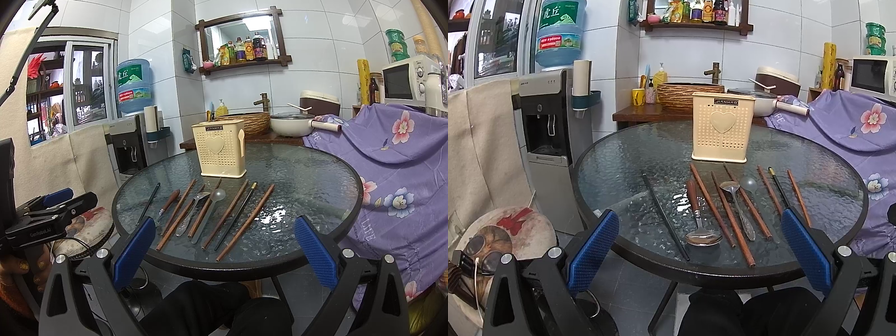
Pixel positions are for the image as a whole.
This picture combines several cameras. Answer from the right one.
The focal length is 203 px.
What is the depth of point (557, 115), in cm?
75.5
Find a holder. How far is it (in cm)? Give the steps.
Location: (722, 130)
Edge pixels: (720, 161), (724, 93)
Span in the image = sqrt((724 - 720)**2 + (161 - 93)**2) = 68 px
Real span ~ 16.1 cm
Depth = focal length * real span / span in the image = 203 * 16.1 / 68 = 48.1 cm
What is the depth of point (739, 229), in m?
0.263
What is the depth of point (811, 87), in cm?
136.2
